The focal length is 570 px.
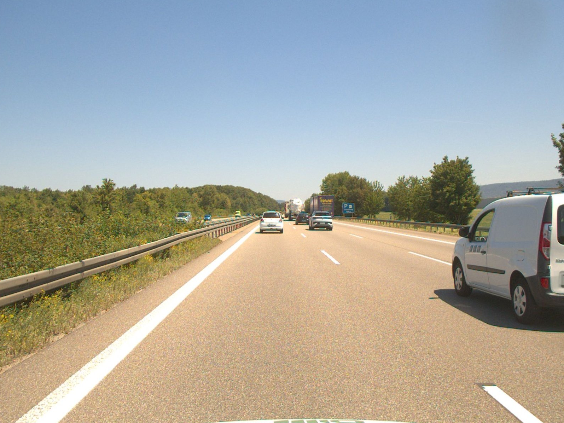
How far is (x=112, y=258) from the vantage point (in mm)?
10994

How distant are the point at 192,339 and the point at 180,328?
2.46 ft

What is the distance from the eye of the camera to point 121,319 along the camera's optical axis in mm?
8150

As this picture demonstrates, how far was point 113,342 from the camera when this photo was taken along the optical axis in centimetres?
671

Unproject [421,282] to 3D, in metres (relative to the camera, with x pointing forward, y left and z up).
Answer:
(12.70, -3.10, -1.51)

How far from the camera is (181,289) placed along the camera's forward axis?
11298 mm

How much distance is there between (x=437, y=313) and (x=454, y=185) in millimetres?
52549

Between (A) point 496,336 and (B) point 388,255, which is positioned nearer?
(A) point 496,336

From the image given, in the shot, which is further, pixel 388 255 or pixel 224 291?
pixel 388 255

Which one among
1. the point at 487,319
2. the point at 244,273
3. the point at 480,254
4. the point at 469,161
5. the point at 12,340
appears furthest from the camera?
the point at 469,161

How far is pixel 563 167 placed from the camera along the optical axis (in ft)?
115

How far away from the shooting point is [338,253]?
21.6 meters

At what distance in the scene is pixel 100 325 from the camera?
306 inches

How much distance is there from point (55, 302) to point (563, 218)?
6.46m

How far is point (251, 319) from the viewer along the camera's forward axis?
8.28 metres

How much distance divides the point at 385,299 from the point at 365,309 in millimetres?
1170

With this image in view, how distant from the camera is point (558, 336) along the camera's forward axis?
7.22 meters

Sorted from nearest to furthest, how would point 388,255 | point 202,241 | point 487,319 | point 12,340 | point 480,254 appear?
1. point 12,340
2. point 487,319
3. point 480,254
4. point 388,255
5. point 202,241

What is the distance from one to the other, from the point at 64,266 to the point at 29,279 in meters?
1.40

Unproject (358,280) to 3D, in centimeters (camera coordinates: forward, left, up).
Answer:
(1289, -173, -150)

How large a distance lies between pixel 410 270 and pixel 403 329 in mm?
7993

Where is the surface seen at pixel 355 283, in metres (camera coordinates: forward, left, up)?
(12.45, -1.61, -1.50)

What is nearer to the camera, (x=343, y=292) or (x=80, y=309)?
(x=80, y=309)
